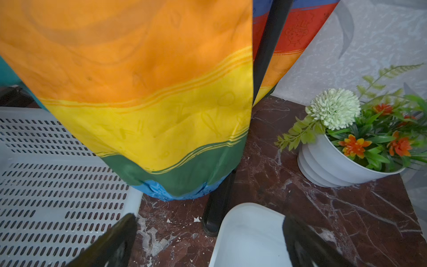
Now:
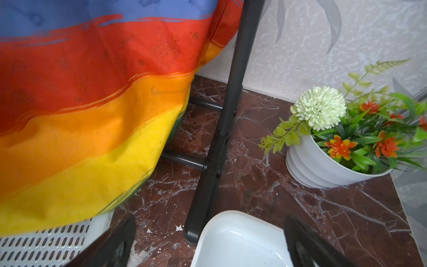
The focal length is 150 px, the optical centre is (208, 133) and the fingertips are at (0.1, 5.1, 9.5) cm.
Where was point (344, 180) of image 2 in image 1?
[358, 177]
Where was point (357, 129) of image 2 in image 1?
[371, 129]
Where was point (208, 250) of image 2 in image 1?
[227, 241]
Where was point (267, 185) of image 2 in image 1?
[280, 183]
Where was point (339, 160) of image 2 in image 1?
[353, 158]
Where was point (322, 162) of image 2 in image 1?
[336, 159]
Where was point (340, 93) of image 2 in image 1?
[355, 94]
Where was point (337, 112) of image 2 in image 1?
[352, 112]
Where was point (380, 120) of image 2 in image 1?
[393, 121]
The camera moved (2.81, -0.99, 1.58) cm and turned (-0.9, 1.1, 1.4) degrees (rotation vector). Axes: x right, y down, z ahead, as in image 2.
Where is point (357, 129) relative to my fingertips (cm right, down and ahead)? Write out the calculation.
Same point in image 1: (371, 129)
Lens distortion: small
With the camera's turn undone = (371, 129) rotated by (0.9, -1.1, -1.4) degrees = (365, 123)
Disparity in x = 365 − 357 = 8 px, too small to triangulate
Depth by eye ≈ 21.5 cm
Right of the camera = (x − centre x) × depth ÷ focal length = (357 − 208) × 21.5 ÷ 150 = 21.4 cm
Down from the camera = (y − centre y) × depth ÷ focal length = (129 − 133) × 21.5 ÷ 150 = -0.6 cm
From the fingertips = (right, down, depth) − fingertips = (21.4, -0.6, 21.5) − (0.1, 5.1, 9.5) = (21.3, -5.7, 12.0) cm
Would closing now pinch that exact spot? no
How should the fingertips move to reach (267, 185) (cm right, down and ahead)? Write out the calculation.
Same point in image 1: (280, 183)
Lens distortion: small
With the camera's turn undone = (280, 183) rotated by (0.9, -1.1, -1.4) degrees = (277, 178)
Disparity in x = 277 − 267 = 10 px
Pixels from centre = 277 − 208 = 69 px
Depth = (focal length × move right − pixels from centre × move ahead) ÷ disparity = (150 × 2.81 − 69 × 1.58) ÷ 10 = (421.5 − 109.02) ÷ 10 = 312.48 ÷ 10 = 31.2 cm
Right of the camera ≈ 12.4 cm
Down from the camera ≈ 10.1 cm
From the fingertips = (right, down, depth) − fingertips = (12.4, 10.1, 31.2) − (0.1, 5.1, 9.5) = (12.3, 5.0, 21.7) cm
Would closing now pinch that exact spot? no
